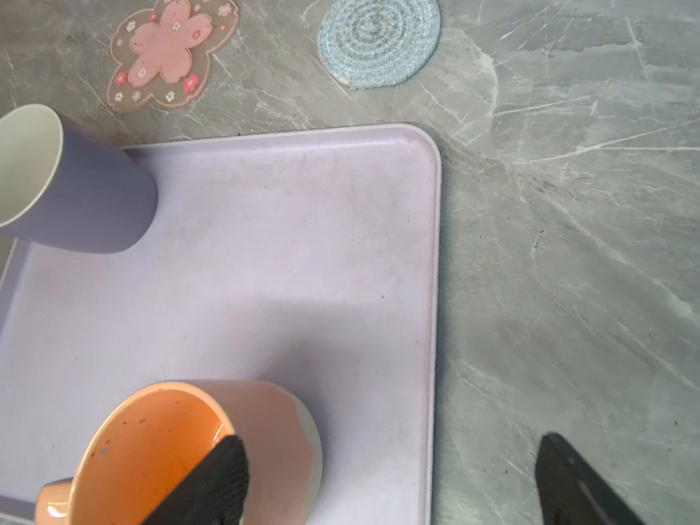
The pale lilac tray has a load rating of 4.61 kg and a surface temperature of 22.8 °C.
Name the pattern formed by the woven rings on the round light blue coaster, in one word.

Spiral

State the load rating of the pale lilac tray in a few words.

4.61 kg

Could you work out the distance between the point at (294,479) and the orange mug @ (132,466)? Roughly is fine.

About 8 centimetres

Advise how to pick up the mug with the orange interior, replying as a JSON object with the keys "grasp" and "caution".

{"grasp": "hold it by the handle or close the gripper over the rim", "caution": "grip gently, as it may be breakable and is lying on its side"}

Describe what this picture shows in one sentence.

A gripper is positioned above a pale lilac tray holding an orange and pink mug and a greyish purple cup, with a flower-shaped coaster and a round blue coaster on the grey marbled surface beyond it.

